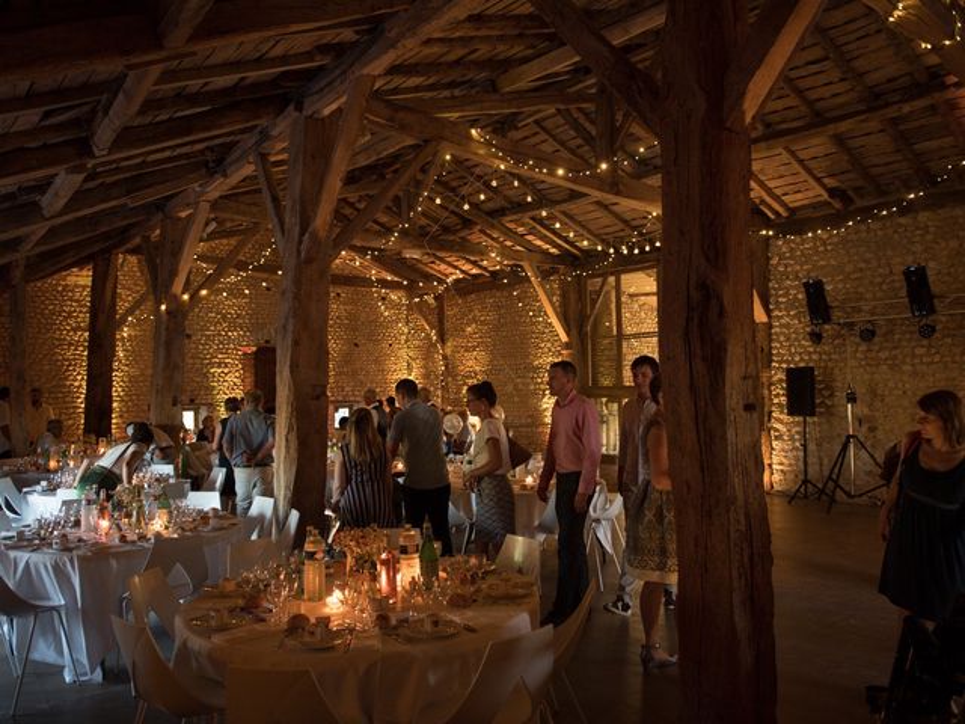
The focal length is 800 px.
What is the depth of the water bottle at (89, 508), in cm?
530.5
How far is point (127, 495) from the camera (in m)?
5.64
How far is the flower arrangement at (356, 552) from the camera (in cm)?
384.8
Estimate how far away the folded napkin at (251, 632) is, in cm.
310.2
